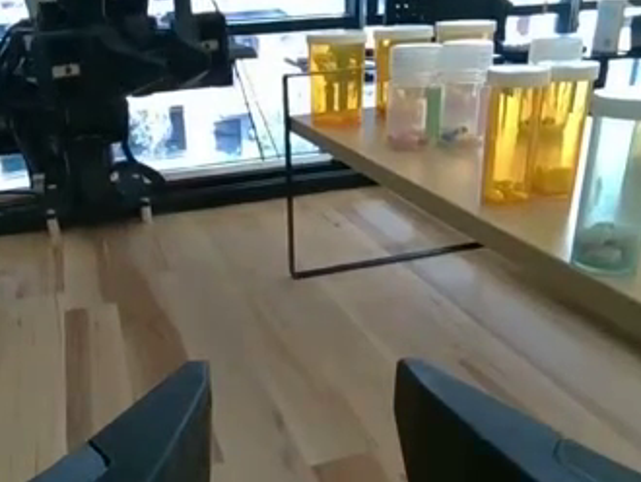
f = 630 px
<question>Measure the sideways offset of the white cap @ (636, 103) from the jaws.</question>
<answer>right by 10.9 cm</answer>
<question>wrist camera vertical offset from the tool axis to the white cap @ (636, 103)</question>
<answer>up by 3.8 cm</answer>
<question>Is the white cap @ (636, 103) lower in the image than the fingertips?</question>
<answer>no</answer>
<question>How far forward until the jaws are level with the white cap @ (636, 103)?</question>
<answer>10.7 cm</answer>
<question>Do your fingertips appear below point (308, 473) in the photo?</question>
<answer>no</answer>
